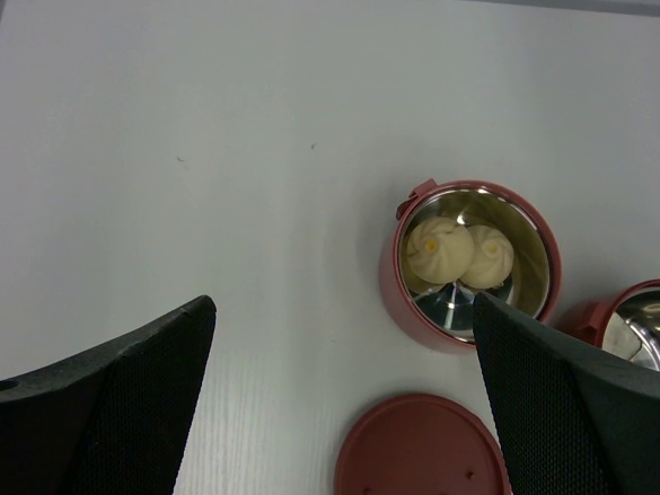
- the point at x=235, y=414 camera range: 14.6 inches
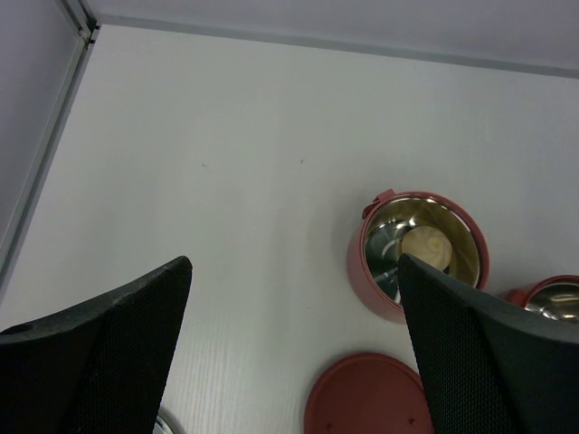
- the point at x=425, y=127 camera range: 20.3 inches
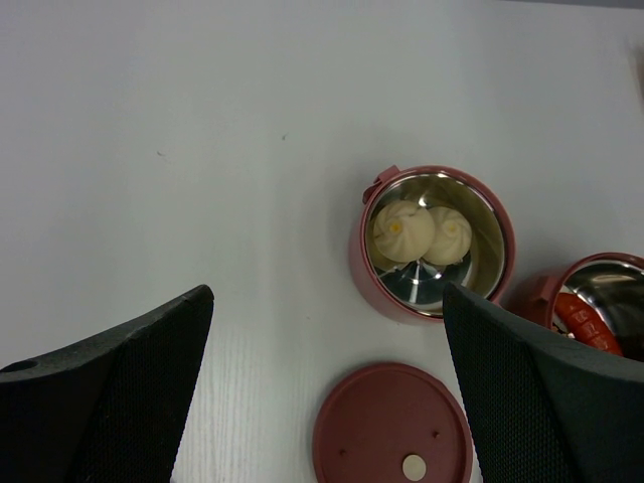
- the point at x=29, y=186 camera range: 15.1 inches
